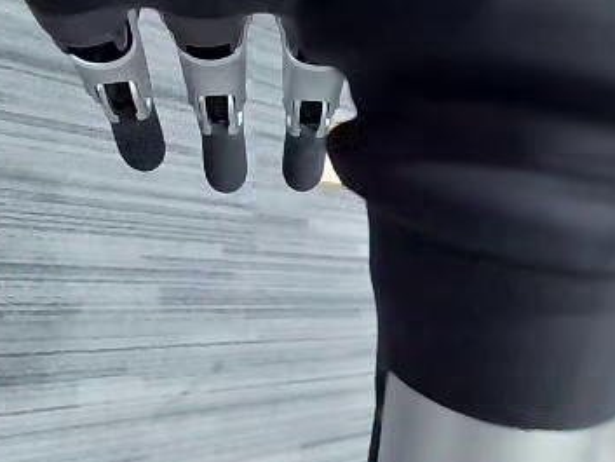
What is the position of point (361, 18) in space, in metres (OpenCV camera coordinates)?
(0.006, -0.024, 0.061)

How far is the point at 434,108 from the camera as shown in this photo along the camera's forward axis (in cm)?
6.1

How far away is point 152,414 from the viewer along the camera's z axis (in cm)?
65.6

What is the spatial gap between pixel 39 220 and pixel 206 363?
27.2 centimetres

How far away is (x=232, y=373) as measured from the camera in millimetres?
730

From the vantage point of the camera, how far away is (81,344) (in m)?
0.61

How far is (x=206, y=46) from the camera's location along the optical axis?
0.14 meters

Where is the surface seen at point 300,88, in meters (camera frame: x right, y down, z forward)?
(-0.002, -0.039, 0.147)

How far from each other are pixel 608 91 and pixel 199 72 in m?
0.12

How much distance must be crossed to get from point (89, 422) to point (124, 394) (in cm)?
4.7

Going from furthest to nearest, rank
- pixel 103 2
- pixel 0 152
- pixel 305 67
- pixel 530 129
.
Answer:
pixel 0 152 > pixel 305 67 > pixel 103 2 > pixel 530 129

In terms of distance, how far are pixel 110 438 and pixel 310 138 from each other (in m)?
0.58

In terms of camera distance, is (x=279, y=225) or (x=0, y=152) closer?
(x=0, y=152)

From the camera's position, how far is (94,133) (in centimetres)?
65.1

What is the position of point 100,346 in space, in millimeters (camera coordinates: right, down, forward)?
(-245, 136, 628)

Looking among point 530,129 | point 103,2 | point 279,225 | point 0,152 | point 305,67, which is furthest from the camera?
point 279,225

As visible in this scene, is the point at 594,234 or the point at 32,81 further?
the point at 32,81

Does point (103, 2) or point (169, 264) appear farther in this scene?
point (169, 264)

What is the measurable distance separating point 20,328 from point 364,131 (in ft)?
2.01

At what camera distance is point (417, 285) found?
0.213 feet

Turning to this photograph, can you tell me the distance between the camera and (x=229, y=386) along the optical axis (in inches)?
28.52

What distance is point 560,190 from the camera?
5.8 cm
